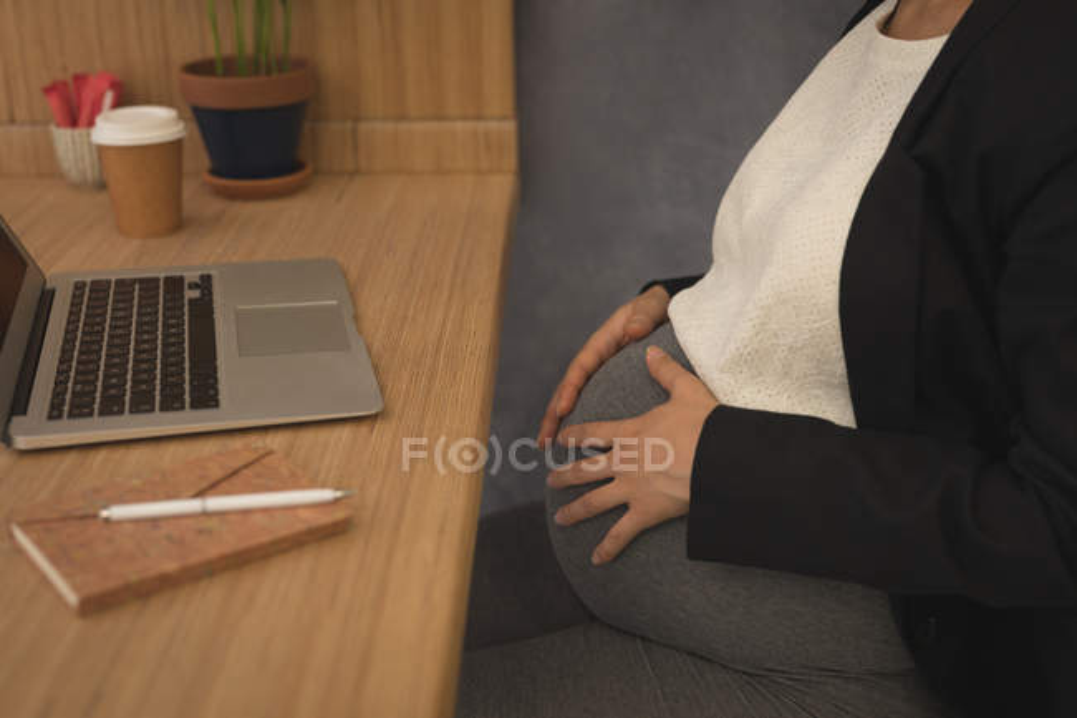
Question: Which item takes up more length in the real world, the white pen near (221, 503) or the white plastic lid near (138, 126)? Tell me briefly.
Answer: Going with the white pen.

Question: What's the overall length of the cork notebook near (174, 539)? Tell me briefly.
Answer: 0.189 m or so.

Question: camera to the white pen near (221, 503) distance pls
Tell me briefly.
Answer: It's roughly 0.982 m from the lens.

